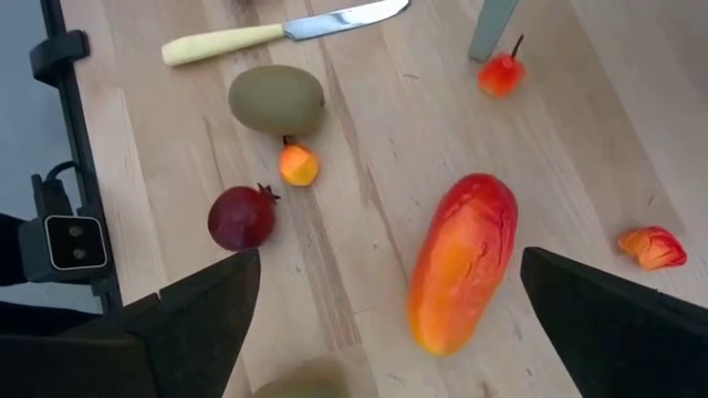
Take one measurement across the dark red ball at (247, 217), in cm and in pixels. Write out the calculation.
Physical size ≈ 4.4 cm
Opposite edges: (210, 210), (273, 222)
Size in the image = √((273 − 210)² + (222 − 210)²) = 64 px
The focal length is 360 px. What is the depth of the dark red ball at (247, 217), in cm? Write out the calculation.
Depth = focal length × physical size / size in the image = 360 × 4.4 / 64 = 24.8 cm
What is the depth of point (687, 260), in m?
0.237
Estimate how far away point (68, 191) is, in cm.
31.7
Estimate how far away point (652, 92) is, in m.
0.254
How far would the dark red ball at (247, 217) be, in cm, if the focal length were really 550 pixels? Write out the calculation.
Depth = focal length × physical size / size in the image = 550 × 4.4 / 64 = 37.8 cm
